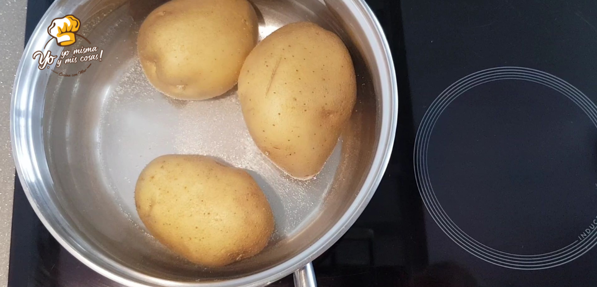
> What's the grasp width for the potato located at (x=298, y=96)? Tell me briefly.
roughly 7.8 cm
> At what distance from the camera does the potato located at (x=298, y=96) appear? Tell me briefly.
Looks like 28.9 cm.
